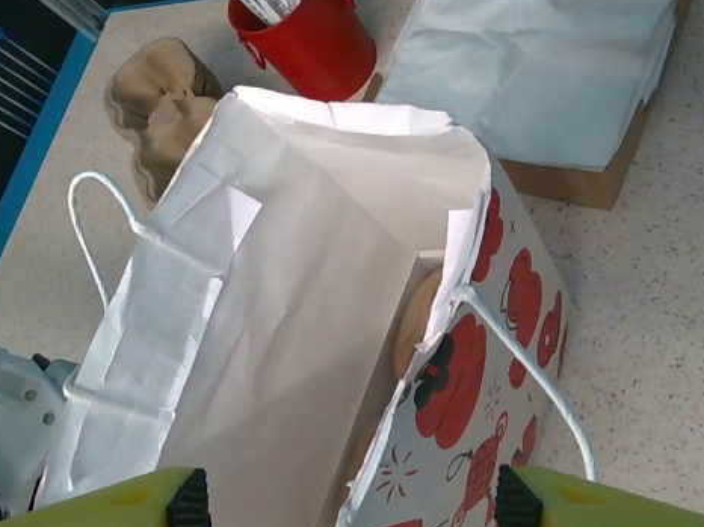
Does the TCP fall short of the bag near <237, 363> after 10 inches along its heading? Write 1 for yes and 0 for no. 0
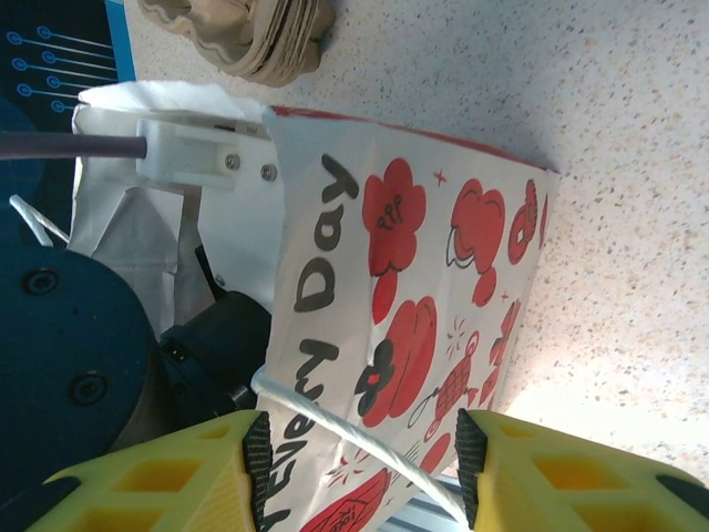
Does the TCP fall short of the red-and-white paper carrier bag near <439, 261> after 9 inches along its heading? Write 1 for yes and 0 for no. 0
